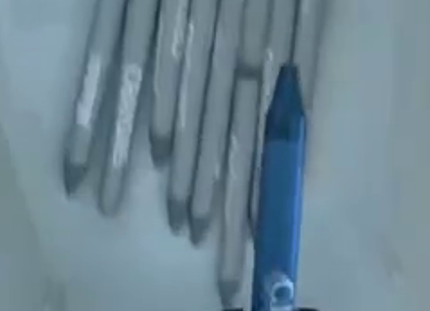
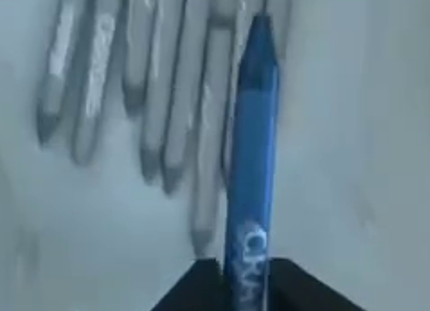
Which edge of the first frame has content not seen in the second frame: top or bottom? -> top
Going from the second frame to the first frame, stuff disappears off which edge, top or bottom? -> bottom
